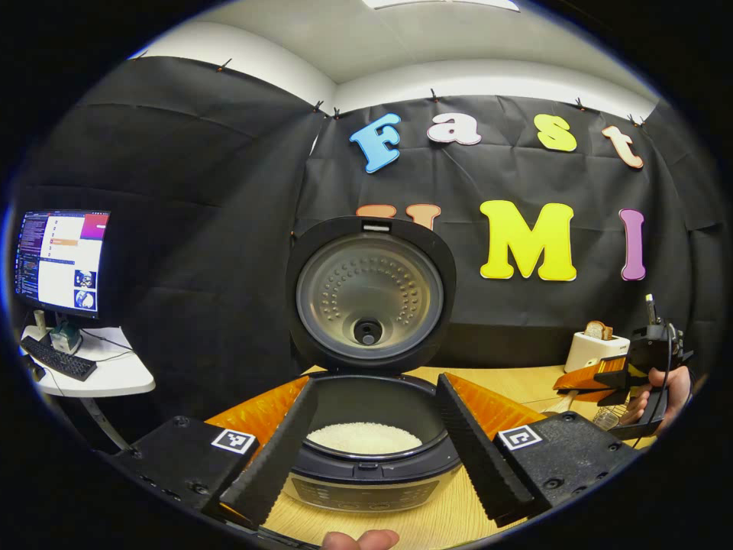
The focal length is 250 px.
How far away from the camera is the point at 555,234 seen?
0.596 meters

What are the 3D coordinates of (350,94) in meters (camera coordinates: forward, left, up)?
(1.090, 0.115, 1.252)

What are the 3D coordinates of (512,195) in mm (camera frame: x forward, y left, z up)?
(664, -483, 302)

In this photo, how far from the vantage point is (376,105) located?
0.971 metres

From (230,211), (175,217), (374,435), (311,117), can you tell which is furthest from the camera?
(311,117)

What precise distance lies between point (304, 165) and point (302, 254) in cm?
95.2

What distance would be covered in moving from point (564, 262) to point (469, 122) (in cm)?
72.4

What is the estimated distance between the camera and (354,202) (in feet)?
3.120

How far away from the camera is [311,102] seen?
0.960 metres

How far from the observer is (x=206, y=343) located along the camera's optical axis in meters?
0.691

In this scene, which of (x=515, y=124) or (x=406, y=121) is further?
(x=406, y=121)

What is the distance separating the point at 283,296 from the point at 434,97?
4.108 ft

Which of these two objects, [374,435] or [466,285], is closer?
[374,435]

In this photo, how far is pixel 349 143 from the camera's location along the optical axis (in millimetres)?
1008

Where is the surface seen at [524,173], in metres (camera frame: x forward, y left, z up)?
(0.644, -0.546, 0.408)

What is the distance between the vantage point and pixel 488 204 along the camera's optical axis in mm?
703

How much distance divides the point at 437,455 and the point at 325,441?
6.12 inches

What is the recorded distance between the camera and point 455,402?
0.102 meters

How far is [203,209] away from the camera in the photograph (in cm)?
67.6

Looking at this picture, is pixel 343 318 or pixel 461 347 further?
pixel 461 347

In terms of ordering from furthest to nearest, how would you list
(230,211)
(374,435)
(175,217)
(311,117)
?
(311,117) → (230,211) → (175,217) → (374,435)

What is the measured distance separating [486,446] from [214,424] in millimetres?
112

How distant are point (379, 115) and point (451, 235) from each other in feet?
2.631
